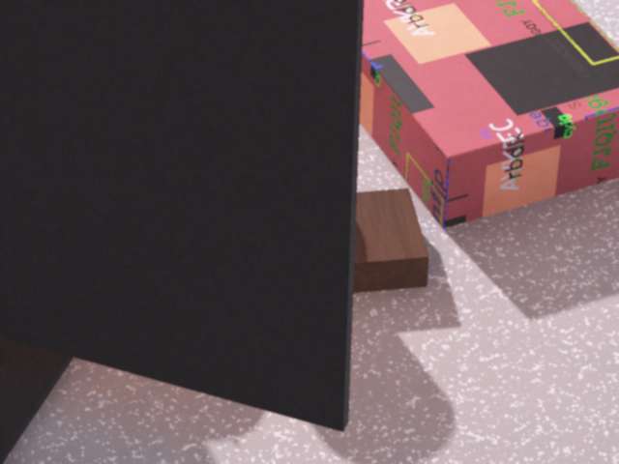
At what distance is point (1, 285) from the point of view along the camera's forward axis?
123.1 cm

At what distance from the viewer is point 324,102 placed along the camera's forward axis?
3.518ft

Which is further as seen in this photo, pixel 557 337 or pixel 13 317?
pixel 557 337

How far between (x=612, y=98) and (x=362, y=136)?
17.1cm

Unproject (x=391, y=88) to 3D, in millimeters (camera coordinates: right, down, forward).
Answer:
(52, -92, 1464)

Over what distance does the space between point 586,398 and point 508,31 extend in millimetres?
295

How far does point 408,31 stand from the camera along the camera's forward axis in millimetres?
1512

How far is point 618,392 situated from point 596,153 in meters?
0.194

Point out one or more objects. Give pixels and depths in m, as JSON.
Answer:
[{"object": "block", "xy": [388, 243], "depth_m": 1.398}]

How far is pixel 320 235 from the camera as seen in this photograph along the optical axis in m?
1.125

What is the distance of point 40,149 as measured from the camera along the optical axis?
1158 mm

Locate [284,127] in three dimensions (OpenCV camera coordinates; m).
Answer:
(-0.012, -0.050, 1.090)

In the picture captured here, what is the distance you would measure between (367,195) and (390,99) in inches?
2.94

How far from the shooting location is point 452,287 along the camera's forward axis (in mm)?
1404

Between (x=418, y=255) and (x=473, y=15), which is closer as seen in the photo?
(x=418, y=255)

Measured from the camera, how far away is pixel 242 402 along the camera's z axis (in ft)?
4.000

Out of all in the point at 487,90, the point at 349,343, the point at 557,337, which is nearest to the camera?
the point at 349,343

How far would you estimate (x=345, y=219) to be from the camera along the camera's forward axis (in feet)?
3.650
